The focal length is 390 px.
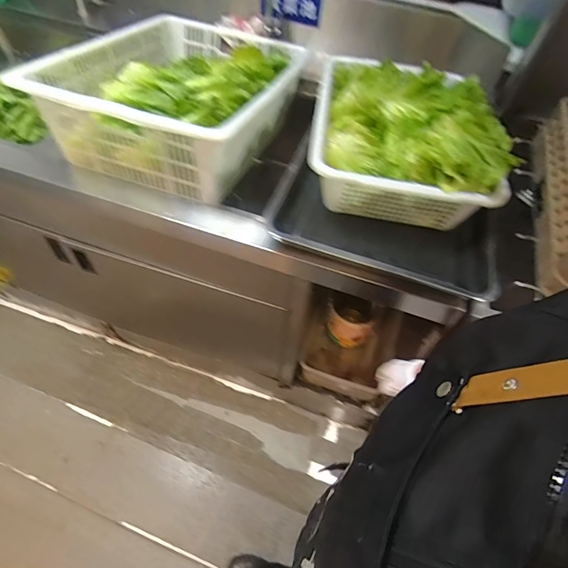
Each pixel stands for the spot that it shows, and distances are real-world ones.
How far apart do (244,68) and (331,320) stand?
722mm

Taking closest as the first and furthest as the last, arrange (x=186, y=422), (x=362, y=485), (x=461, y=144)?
1. (x=362, y=485)
2. (x=461, y=144)
3. (x=186, y=422)

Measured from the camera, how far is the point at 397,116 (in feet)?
2.358

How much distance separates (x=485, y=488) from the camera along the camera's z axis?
0.203m

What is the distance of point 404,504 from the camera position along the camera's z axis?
0.231m

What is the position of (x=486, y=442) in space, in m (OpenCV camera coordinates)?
(0.114, 0.089, 0.220)

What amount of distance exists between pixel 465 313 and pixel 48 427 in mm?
1319

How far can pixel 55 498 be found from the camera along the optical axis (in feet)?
3.841

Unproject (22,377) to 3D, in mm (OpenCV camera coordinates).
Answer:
(-915, 328, 1371)

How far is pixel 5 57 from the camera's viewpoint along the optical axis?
47.67 inches

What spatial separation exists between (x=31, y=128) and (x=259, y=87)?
24.32 inches

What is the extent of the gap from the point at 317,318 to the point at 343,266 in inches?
26.38

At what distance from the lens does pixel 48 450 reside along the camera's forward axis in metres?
1.248

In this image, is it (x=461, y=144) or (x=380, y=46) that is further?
(x=380, y=46)

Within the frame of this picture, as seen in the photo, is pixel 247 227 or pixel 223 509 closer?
pixel 247 227

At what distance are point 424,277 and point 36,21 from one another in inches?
54.64

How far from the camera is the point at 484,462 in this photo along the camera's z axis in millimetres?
213

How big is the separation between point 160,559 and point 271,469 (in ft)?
1.278

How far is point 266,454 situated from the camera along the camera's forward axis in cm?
128.2

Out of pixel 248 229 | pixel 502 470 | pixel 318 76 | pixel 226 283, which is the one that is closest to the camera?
pixel 502 470

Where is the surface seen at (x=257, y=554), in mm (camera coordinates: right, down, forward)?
(-76, 770, 1116)

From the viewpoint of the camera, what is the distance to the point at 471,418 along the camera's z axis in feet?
0.784

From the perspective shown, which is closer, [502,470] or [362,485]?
[502,470]
